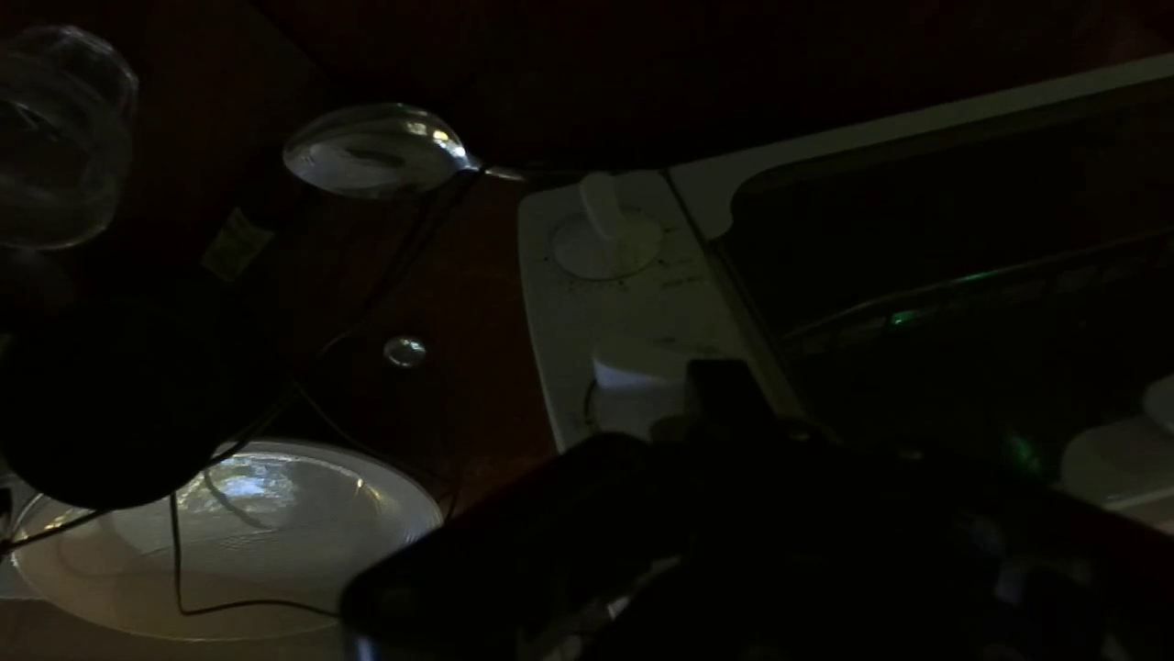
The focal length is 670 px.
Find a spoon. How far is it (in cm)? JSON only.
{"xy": [371, 151], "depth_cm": 24.5}
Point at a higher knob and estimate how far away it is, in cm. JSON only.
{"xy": [627, 405], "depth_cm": 19.1}
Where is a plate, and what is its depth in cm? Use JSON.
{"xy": [275, 588], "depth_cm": 43.9}
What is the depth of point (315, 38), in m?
0.236
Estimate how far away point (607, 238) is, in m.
0.230
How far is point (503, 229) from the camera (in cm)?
30.6
